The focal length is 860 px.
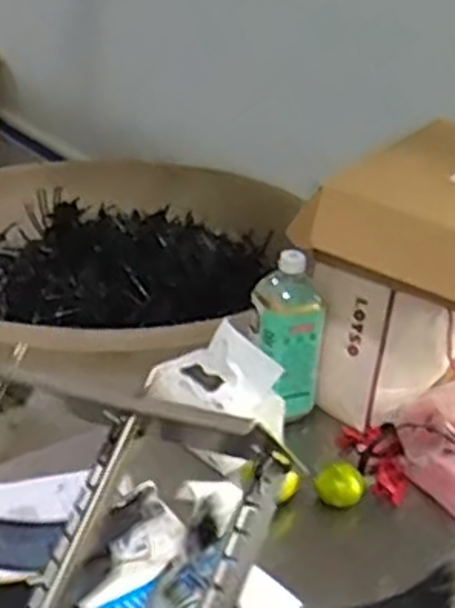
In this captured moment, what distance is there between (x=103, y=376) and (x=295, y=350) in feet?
1.206

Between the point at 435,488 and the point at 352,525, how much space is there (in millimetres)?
113

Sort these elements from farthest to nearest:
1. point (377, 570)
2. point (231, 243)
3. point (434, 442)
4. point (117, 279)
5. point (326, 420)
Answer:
1. point (231, 243)
2. point (117, 279)
3. point (326, 420)
4. point (434, 442)
5. point (377, 570)

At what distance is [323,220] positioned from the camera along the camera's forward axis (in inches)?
36.81

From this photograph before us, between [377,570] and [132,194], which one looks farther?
[132,194]

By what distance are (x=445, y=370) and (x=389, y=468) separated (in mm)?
149

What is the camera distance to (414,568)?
89.0 cm

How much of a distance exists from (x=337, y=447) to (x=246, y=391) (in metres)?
0.152

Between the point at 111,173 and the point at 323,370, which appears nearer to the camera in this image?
the point at 323,370

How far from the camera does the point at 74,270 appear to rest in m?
1.604

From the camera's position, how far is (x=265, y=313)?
41.10 inches

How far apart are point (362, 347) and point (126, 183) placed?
1.069 metres

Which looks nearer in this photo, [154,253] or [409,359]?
[409,359]

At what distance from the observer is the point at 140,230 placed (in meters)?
1.647

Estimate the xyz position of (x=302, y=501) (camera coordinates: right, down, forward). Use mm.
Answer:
(85, 225, 975)

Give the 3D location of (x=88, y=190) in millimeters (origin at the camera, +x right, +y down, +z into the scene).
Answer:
(-319, -261, 2031)

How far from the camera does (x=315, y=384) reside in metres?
1.082

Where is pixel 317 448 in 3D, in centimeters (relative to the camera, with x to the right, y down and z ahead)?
(11.4, 18.4, 108.6)

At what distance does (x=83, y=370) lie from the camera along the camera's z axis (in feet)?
4.291

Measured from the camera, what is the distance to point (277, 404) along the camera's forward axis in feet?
3.392

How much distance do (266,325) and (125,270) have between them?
0.585 m

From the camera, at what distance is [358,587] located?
2.898ft

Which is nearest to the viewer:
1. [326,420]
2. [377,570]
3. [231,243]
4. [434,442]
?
[377,570]
